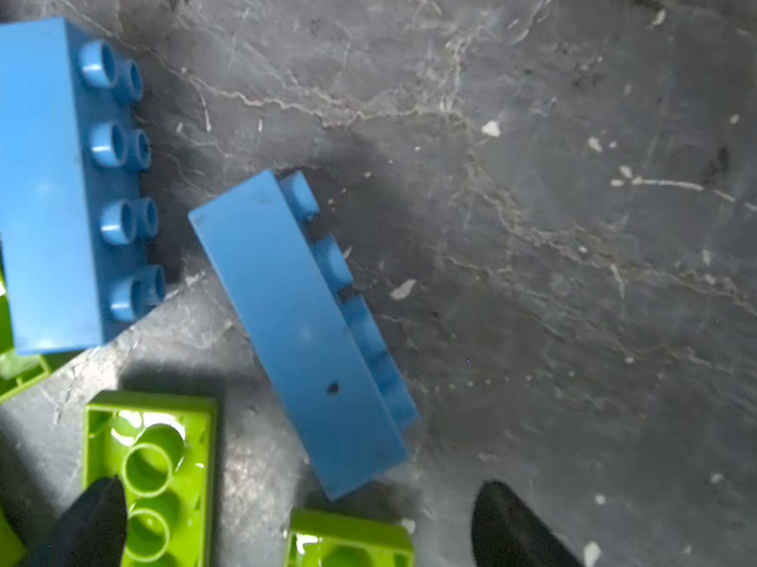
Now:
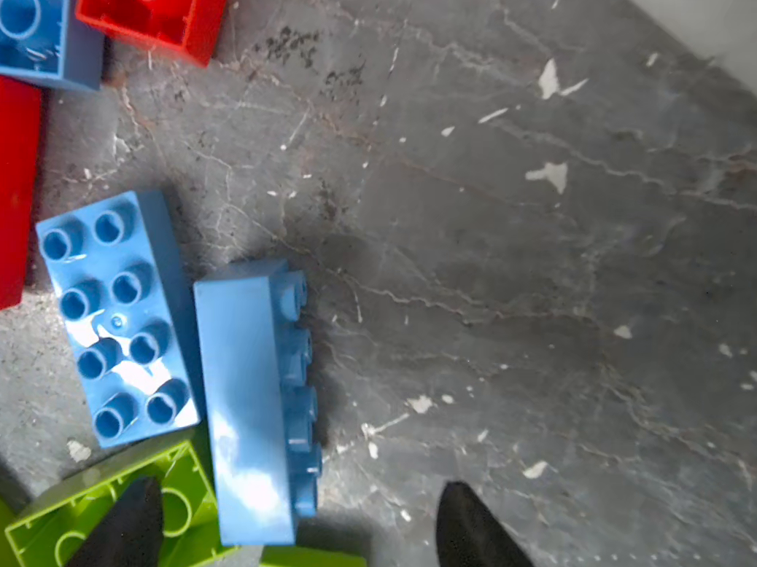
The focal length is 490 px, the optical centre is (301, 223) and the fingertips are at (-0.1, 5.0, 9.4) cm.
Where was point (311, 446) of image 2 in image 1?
[134, 248]
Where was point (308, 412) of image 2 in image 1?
[126, 204]
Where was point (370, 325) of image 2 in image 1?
[219, 133]
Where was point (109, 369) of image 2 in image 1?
out of view
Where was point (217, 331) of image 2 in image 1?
[3, 87]
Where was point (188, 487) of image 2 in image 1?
out of view
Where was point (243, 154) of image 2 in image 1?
out of view
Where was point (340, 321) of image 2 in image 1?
[186, 131]
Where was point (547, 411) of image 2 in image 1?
[414, 222]
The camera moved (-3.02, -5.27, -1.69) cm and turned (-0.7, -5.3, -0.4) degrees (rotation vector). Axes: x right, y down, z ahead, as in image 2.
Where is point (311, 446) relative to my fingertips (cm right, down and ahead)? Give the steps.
Match in image 1: (134, 248)
Lens distortion: small
With the camera's turn undone = (134, 248) rotated by (0.7, 5.3, 0.4) degrees = (183, 240)
Parallax in y = 240 − 446 = -206 px
Pixels from centre = 240 − 223 = 17 px
Depth = (focal length × move down − pixels from centre × move ahead) / parallax = (490 × (-5.27) − 17 × (-1.69)) / (-206) = (-2582.3 − (-28.73)) / (-206) = -2553.57 / (-206) = 12.4 cm
Right of the camera ≈ 0.2 cm
Down from the camera ≈ 5.3 cm
Offset = (right, down, depth) − fingertips = (0.2, 5.3, 12.4) − (-0.1, 5.0, 9.4) = (0.3, 0.3, 3.0) cm
If I closed now, would that point be between the fingertips? no
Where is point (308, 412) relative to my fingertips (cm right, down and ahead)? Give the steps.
Match in image 1: (126, 204)
Lens distortion: small
With the camera's turn undone = (126, 204) rotated by (0.7, 5.3, 0.4) degrees = (176, 198)
Parallax in y = 198 − 412 = -214 px
Pixels from centre = 198 − 223 = -25 px
Depth = (focal length × move down − pixels from centre × move ahead) / parallax = (490 × (-5.27) − (-25) × (-1.69)) / (-214) = (-2582.3 − 42.25) / (-214) = -2624.55 / (-214) = 12.3 cm
Right of the camera ≈ 0.2 cm
Down from the camera ≈ 4.4 cm
Offset = (right, down, depth) − fingertips = (0.2, 4.4, 12.3) − (-0.1, 5.0, 9.4) = (0.3, -0.6, 2.9) cm
If I closed now, would that point be between the fingertips? no
